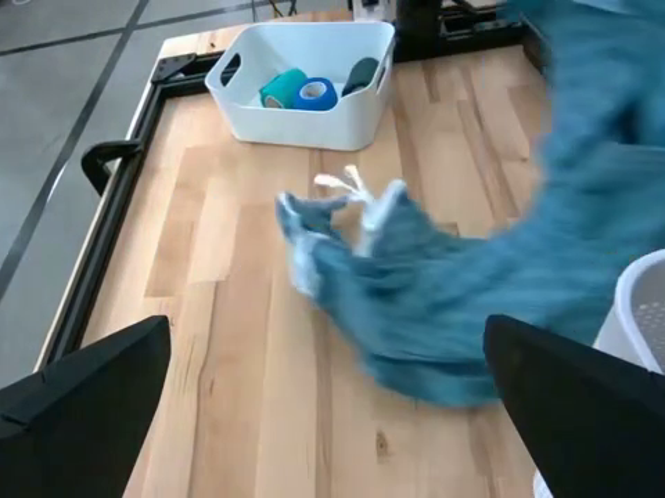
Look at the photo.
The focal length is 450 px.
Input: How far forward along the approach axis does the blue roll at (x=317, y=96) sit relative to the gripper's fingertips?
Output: 16.6 inches along the approach axis.
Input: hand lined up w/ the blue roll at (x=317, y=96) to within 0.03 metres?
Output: No
